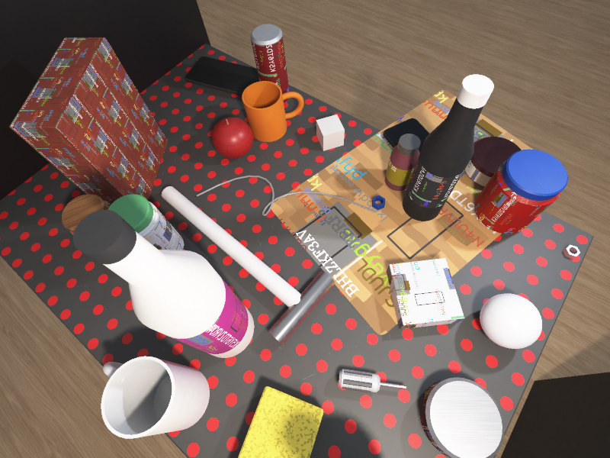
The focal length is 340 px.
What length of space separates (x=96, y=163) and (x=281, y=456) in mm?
425

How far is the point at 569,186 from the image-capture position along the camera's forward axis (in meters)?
1.326

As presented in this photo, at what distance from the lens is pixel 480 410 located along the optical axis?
0.382 m

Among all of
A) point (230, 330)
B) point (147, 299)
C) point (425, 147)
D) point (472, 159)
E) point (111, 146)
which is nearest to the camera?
point (147, 299)

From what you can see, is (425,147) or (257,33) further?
(257,33)

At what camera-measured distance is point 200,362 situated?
0.455 meters

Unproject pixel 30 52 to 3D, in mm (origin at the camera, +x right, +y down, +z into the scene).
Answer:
(-421, -271, 522)

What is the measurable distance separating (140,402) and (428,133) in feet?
1.938

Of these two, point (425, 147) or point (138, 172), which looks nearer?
point (425, 147)

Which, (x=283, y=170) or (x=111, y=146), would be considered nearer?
(x=111, y=146)

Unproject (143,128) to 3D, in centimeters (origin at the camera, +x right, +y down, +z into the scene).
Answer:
(-26.4, -16.4, 55.8)

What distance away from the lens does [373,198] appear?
0.544 meters

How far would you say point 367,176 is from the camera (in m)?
0.577

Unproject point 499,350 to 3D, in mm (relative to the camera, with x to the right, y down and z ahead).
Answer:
(251, 157, 441)

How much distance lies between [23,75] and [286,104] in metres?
0.425

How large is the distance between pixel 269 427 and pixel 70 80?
478 millimetres

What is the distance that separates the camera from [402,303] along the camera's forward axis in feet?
1.466

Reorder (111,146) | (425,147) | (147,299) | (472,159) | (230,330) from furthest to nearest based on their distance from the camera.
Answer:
(472,159)
(111,146)
(425,147)
(230,330)
(147,299)

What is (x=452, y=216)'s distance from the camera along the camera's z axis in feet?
1.750

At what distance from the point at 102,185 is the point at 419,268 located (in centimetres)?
46.4

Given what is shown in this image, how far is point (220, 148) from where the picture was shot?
1.872ft

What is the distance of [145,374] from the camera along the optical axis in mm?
397

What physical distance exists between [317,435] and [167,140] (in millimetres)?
549
